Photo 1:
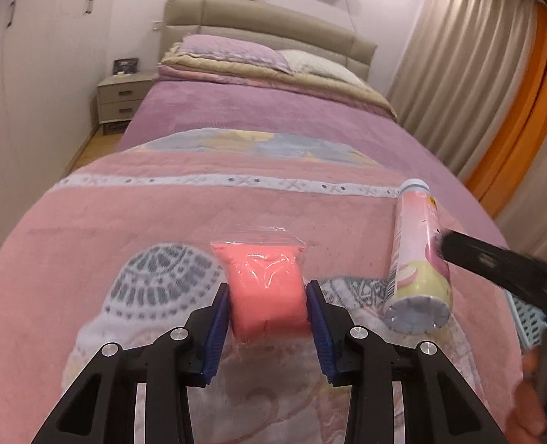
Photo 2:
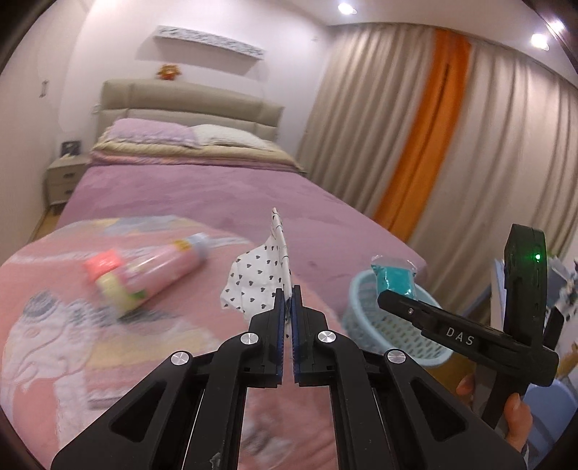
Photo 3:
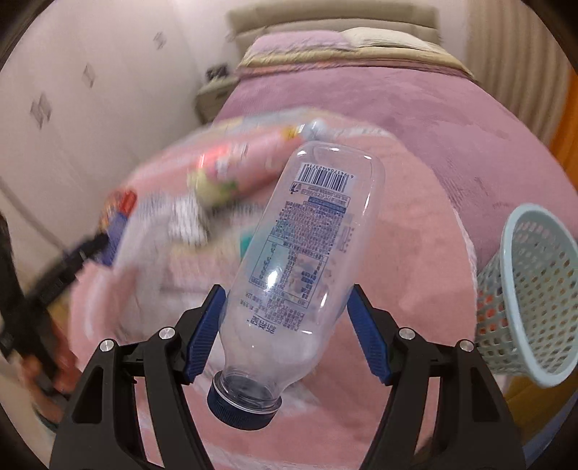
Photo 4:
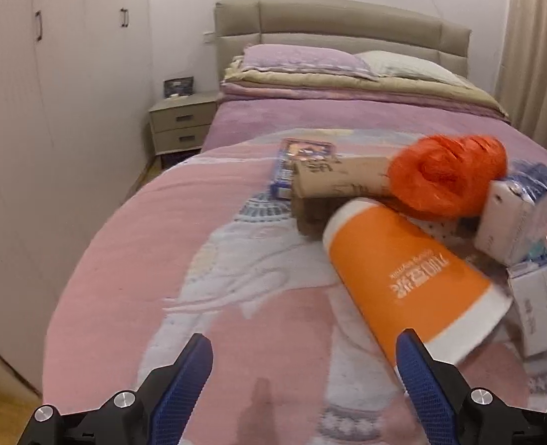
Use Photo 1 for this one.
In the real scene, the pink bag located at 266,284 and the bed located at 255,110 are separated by 938 mm, point to point.
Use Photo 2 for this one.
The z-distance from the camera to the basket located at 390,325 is 537 mm.
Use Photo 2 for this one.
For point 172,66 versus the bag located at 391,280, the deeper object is point 172,66.
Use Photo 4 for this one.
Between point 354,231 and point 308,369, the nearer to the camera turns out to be point 308,369.
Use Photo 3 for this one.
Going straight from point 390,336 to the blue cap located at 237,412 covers 78 mm.
